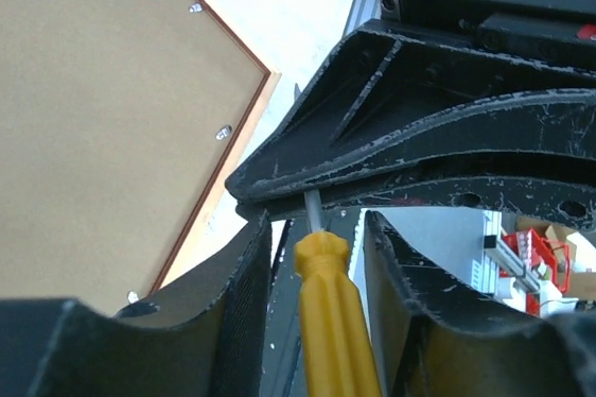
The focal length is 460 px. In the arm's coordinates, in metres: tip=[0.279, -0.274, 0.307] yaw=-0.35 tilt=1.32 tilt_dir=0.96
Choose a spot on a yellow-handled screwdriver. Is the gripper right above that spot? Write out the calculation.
Yellow-handled screwdriver: at (334, 324)
Going straight down, the gripper lands at: (319, 223)
Offset right in the image ≈ -0.019 m (measured in the arm's xy plane; from this camera angle, the point appears right of the landing spot)
Offset up in the image ≈ -0.032 m
Image right, in the arm's axes = (cos(yaw), sin(yaw)) = (cos(-0.35), sin(-0.35)) = (0.939, -0.343)
Image up, in the arm's axes = (-sin(yaw), cos(yaw)) = (0.343, 0.939)
Move = offset right * image right + offset up * image up = -0.019 * (0.939, -0.343) + (-0.032) * (0.343, 0.939) = (-0.029, -0.024) m
New position = tip + move = (0.279, -0.274) + (-0.029, -0.024) = (0.250, -0.298) m
Distance to move = sqrt((-0.029)^2 + (-0.024)^2) = 0.038 m
Lined up (within 0.02 m)? 0.038 >= 0.02, so no
